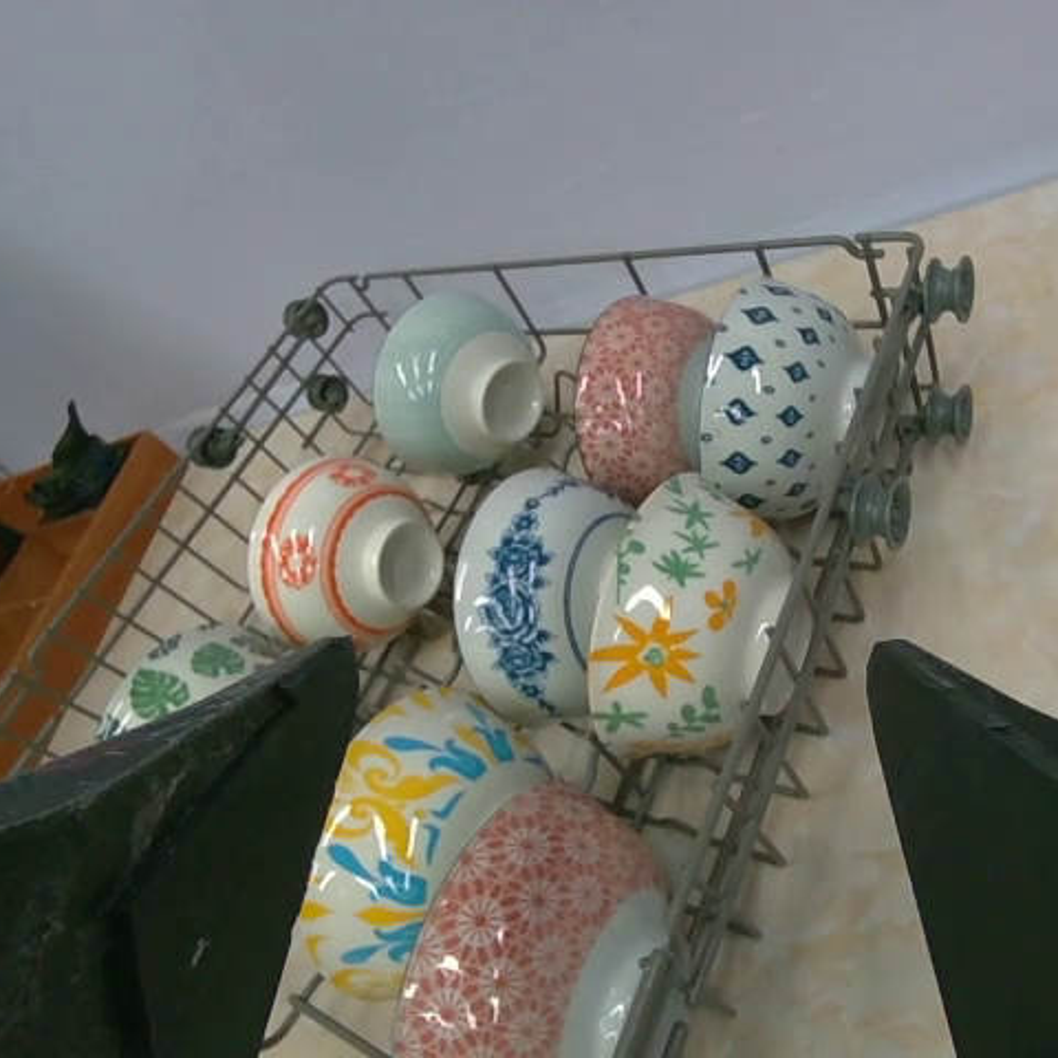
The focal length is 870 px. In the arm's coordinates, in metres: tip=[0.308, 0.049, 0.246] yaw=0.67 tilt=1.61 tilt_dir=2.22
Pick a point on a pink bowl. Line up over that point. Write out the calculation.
Pink bowl: at (549, 913)
Going straight down, the gripper lands at: (885, 996)
Error right in the picture ≈ -0.075 m
Error up in the picture ≈ 0.003 m
Picture right, in the arm's axes = (cos(yaw), sin(yaw)) = (cos(0.67), sin(0.67)) = (0.784, 0.621)
Picture up, in the arm's axes = (-sin(yaw), cos(yaw)) = (-0.621, 0.784)
Move = error right · picture right + error up · picture up = -0.075 · (0.784, 0.621) + 0.003 · (-0.621, 0.784) = (-0.061, -0.044) m
Target = tip + move = (0.308, 0.049) + (-0.061, -0.044) = (0.247, 0.005) m
Distance to move = √((-0.061)² + (-0.044)²) = 0.075 m
Already lined up (within 0.02 m)? 0.075 ≥ 0.02, so no
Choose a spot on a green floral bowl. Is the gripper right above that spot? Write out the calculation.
Green floral bowl: at (197, 662)
Going straight down, the gripper lands at: (885, 996)
Error right in the picture ≈ -0.260 m
Error up in the picture ≈ 0.137 m
Picture right, in the arm's axes = (cos(yaw), sin(yaw)) = (cos(0.67), sin(0.67)) = (0.784, 0.621)
Picture up, in the arm's axes = (-sin(yaw), cos(yaw)) = (-0.621, 0.784)
Move = error right · picture right + error up · picture up = -0.260 · (0.784, 0.621) + 0.137 · (-0.621, 0.784) = (-0.289, -0.054) m
Target = tip + move = (0.308, 0.049) + (-0.289, -0.054) = (0.019, -0.005) m
Distance to move = √((-0.289)² + (-0.054)²) = 0.294 m
Lined up (within 0.02 m)? 0.294 ≥ 0.02, so no
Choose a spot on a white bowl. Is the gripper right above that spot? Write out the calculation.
White bowl: at (538, 545)
Going straight down, the gripper lands at: (885, 996)
Error right in the picture ≈ -0.086 m
Error up in the picture ≈ 0.147 m
Picture right, in the arm's axes = (cos(yaw), sin(yaw)) = (cos(0.67), sin(0.67)) = (0.784, 0.621)
Picture up, in the arm's axes = (-sin(yaw), cos(yaw)) = (-0.621, 0.784)
Move = error right · picture right + error up · picture up = -0.086 · (0.784, 0.621) + 0.147 · (-0.621, 0.784) = (-0.159, 0.062) m
Target = tip + move = (0.308, 0.049) + (-0.159, 0.062) = (0.149, 0.111) m
Distance to move = √((-0.159)² + 0.062²) = 0.171 m
Lined up (within 0.02 m)? 0.171 ≥ 0.02, so no
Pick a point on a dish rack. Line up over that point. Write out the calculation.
Dish rack: at (907, 397)
Going straight down, the gripper lands at: (885, 996)
Error right in the picture ≈ 0.070 m
Error up in the picture ≈ 0.252 m
Picture right, in the arm's axes = (cos(yaw), sin(yaw)) = (cos(0.67), sin(0.67)) = (0.784, 0.621)
Picture up, in the arm's axes = (-sin(yaw), cos(yaw)) = (-0.621, 0.784)
Move = error right · picture right + error up · picture up = 0.070 · (0.784, 0.621) + 0.252 · (-0.621, 0.784) = (-0.102, 0.241) m
Target = tip + move = (0.308, 0.049) + (-0.102, 0.241) = (0.206, 0.290) m
Distance to move = √((-0.102)² + 0.241²) = 0.262 m
Already lined up (within 0.02 m)? 0.262 ≥ 0.02, so no
